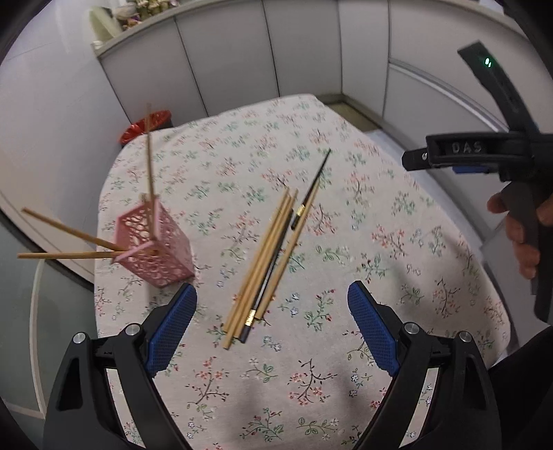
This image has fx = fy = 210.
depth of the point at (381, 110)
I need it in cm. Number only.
83.1
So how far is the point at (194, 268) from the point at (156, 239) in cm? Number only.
10.0
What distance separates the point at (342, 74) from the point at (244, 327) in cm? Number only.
132.5
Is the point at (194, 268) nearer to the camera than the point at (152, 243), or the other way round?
point at (152, 243)
